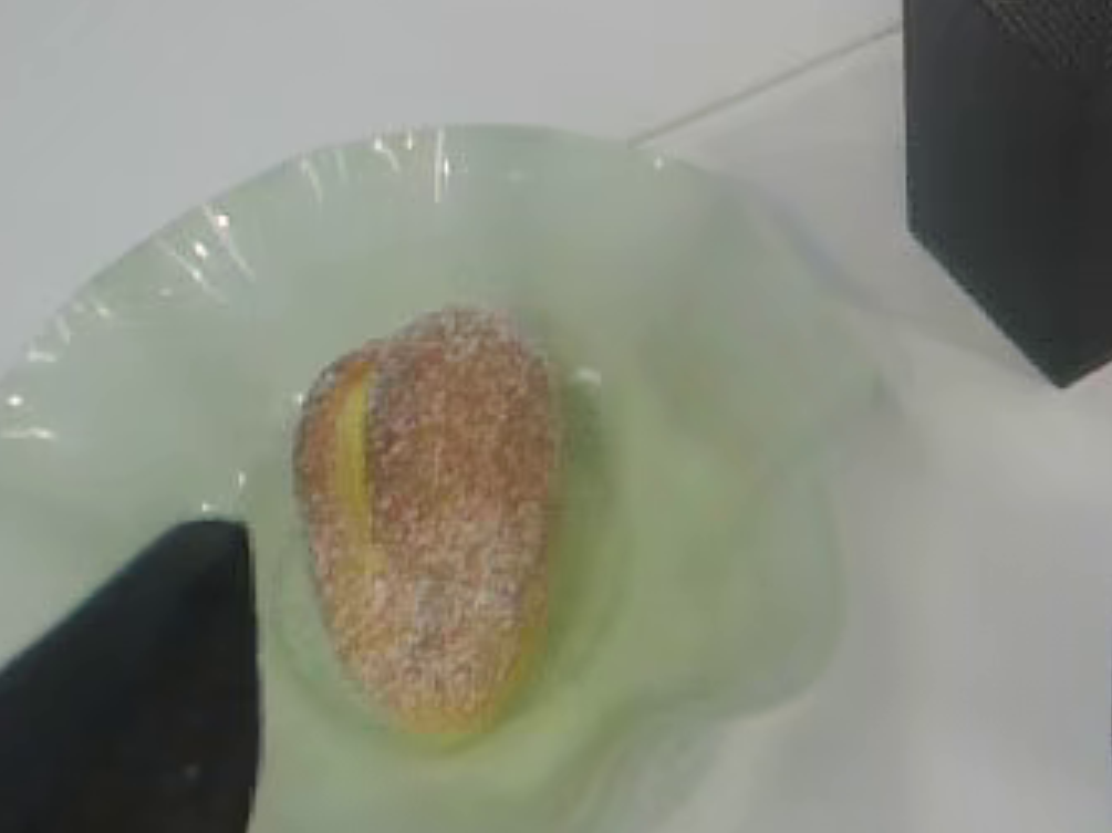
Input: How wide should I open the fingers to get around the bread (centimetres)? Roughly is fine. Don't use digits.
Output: five centimetres
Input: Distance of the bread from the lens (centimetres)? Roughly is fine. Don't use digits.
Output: thirty-seven centimetres
